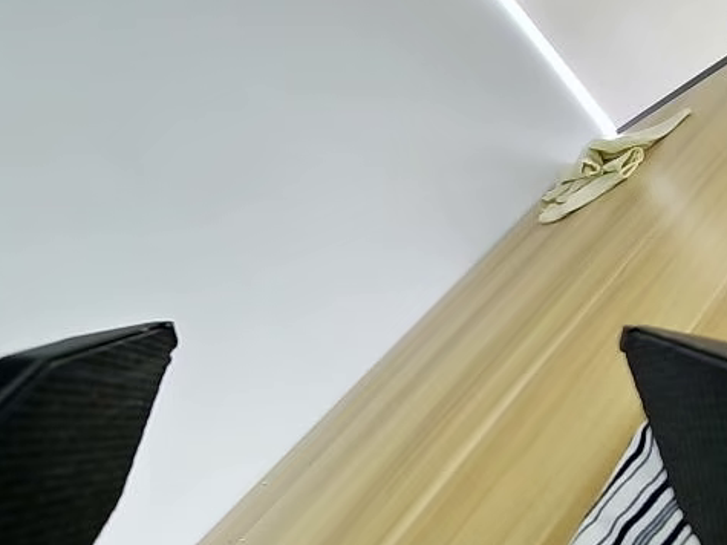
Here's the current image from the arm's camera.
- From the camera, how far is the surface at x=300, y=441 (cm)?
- 71.5 cm.
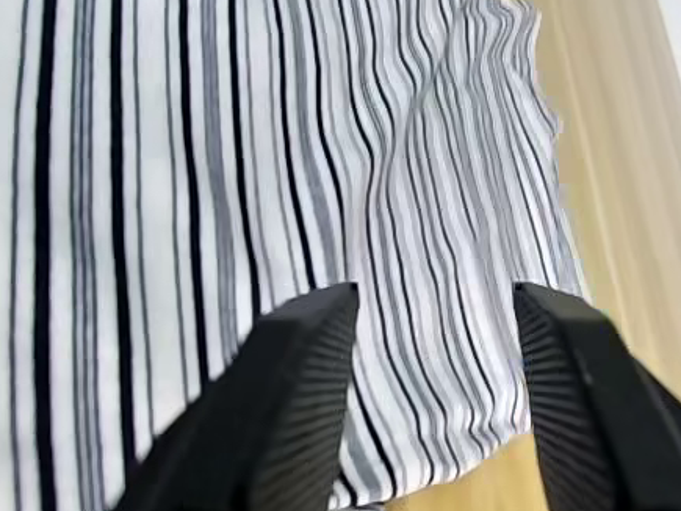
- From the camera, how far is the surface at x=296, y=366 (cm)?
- 6.9 cm.
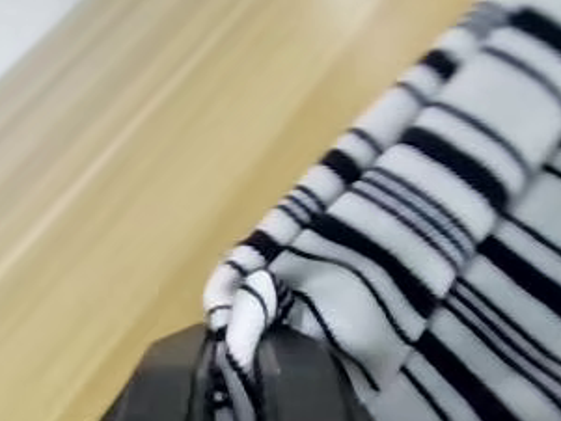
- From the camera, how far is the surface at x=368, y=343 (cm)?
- 9.0 cm.
